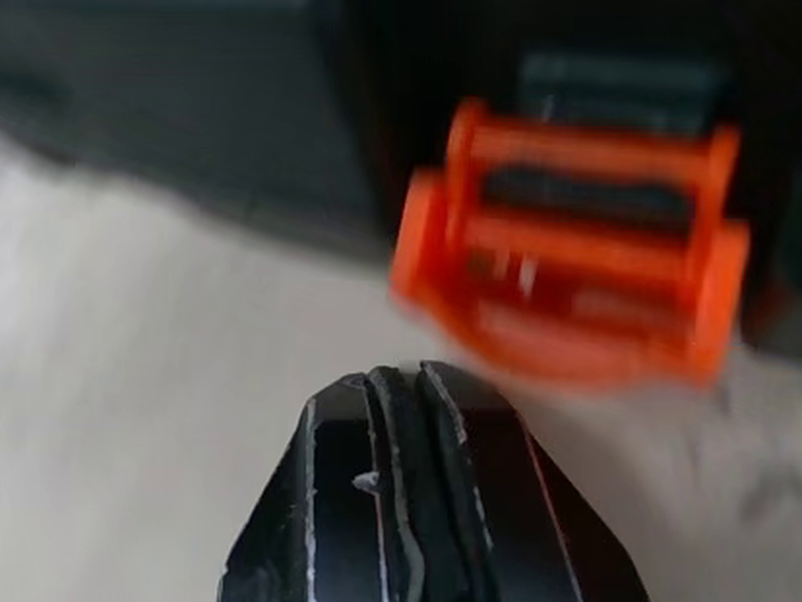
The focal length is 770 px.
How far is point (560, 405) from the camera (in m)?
0.087
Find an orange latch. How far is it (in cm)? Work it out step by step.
Position in the image: (574, 244)
Edges: (399, 230), (743, 266)
Size in pixels = sqrt((743 - 399)**2 + (266 - 230)**2) = 346 px
Physical size ~ 2.9 cm
Distance = focal length * physical size / size in pixels = 770 * 2.9 / 346 = 6.5 cm
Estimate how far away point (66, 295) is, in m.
0.124
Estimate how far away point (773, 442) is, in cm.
7.9
